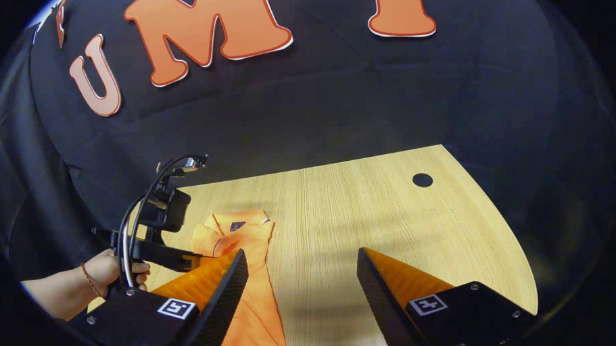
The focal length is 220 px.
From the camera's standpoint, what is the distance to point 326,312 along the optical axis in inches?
11.76

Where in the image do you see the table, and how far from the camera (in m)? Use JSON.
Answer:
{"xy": [376, 213], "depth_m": 0.460}

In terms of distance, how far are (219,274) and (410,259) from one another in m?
0.356

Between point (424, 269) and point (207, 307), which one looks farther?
point (424, 269)

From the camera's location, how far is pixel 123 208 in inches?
30.67

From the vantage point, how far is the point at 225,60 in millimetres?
393

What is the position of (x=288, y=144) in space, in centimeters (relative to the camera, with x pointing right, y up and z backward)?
(-5.3, 8.8, -58.1)

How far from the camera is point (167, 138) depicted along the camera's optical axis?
55.1cm

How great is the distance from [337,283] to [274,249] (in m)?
0.161

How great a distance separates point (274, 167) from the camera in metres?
0.648

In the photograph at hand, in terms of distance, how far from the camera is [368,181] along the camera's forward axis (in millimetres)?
554

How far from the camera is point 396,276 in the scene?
0.104 metres

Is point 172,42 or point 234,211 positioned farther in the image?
point 234,211

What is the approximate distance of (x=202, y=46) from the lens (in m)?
0.360

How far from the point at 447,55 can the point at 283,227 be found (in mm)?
617

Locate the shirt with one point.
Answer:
(262, 335)

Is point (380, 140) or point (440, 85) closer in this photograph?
point (440, 85)

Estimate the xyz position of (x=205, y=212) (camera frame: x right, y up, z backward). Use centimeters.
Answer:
(-29.9, -13.5, -57.6)

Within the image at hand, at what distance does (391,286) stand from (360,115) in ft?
1.587
